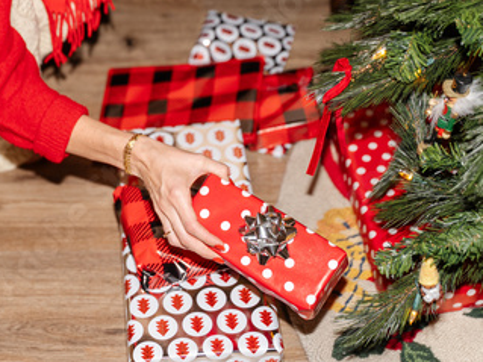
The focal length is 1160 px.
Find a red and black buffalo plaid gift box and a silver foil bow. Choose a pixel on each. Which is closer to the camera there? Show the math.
Red and black buffalo plaid gift box: at (183, 96), depth ≈ 197.9 cm
Silver foil bow: at (268, 235), depth ≈ 156.9 cm
Compare the depths: 156.9 < 197.9
Answer: silver foil bow
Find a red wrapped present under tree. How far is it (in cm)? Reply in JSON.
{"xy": [270, 247], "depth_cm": 156.5}
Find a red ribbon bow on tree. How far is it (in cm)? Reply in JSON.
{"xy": [326, 114], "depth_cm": 164.2}
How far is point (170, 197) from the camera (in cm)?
155.8
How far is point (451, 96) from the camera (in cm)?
148.6
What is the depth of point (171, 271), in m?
1.687
